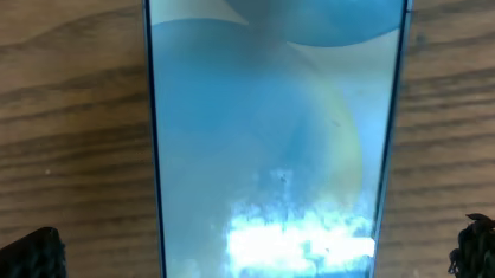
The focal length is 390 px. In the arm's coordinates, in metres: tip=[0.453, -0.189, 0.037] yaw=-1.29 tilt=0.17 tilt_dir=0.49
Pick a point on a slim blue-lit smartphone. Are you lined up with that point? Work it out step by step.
Slim blue-lit smartphone: at (272, 136)
Spot straight below the gripper: (250, 188)
Offset right in the image ≈ 0.007 m
Offset up in the image ≈ 0.019 m
Image right, in the arm's axes = (cos(yaw), sin(yaw)) = (cos(-1.29), sin(-1.29)) = (0.277, -0.961)
Image up, in the arm's axes = (-sin(yaw), cos(yaw)) = (0.961, 0.277)
Move = offset right * image right + offset up * image up = 0.007 * (0.277, -0.961) + 0.019 * (0.961, 0.277) = (0.020, -0.001) m
New position = tip + move = (0.453, -0.189) + (0.020, -0.001) = (0.473, -0.190) m
Distance to move = sqrt(0.020^2 + (-0.001)^2) = 0.02002 m
Lined up (within 0.02 m)? 0.02002 >= 0.02, so no
